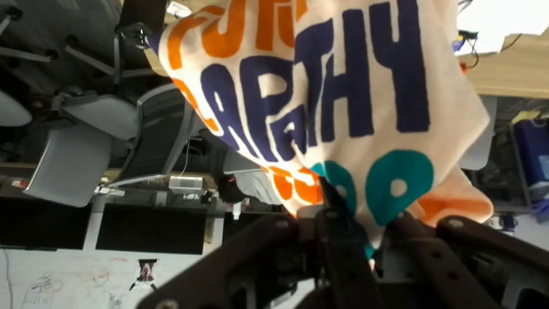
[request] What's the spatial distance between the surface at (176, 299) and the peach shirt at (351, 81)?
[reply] approximately 9.3 cm
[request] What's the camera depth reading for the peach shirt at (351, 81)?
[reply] approximately 13.2 cm
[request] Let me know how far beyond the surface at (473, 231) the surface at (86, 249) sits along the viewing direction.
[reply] approximately 310.1 cm
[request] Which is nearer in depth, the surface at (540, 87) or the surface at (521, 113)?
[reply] the surface at (540, 87)
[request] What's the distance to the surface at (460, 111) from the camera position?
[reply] approximately 12.1 cm
